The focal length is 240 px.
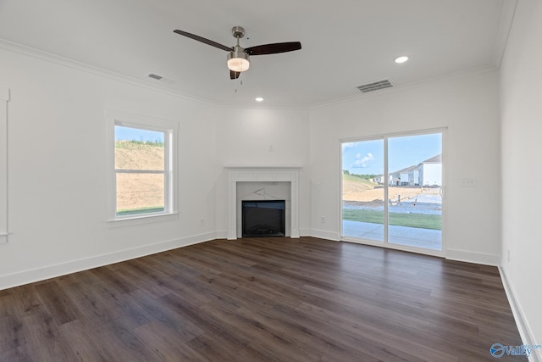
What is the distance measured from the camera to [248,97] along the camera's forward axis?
4871mm

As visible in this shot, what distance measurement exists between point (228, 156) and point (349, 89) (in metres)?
2.72

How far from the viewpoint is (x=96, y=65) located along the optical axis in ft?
11.3

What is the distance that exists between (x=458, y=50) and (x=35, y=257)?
5.87 meters

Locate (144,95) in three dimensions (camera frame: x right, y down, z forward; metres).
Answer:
(-2.12, -1.43, 4.09)

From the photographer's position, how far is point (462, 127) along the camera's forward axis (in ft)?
12.2

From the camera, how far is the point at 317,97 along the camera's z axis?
4.82 meters

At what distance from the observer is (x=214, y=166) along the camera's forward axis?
17.0 feet

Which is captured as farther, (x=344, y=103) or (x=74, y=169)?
(x=344, y=103)

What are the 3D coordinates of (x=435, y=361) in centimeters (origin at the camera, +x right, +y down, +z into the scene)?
(114, 125, 170)

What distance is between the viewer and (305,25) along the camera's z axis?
255 centimetres

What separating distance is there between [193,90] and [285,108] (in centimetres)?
197

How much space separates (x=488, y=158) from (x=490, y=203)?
65 centimetres

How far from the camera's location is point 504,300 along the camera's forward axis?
253 centimetres

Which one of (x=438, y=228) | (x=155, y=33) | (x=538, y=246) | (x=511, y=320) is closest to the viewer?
(x=538, y=246)

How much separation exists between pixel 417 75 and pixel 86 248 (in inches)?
218

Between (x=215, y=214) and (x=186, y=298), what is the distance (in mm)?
2670

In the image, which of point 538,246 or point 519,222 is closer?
point 538,246

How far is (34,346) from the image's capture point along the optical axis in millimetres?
1882

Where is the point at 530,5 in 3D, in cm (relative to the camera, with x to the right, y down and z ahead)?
(188, -127, 177)

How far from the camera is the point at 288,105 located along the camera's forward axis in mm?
5355

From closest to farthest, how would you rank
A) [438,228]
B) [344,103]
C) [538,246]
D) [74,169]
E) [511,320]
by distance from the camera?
[538,246] → [511,320] → [74,169] → [438,228] → [344,103]

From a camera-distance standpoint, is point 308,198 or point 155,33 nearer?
point 155,33
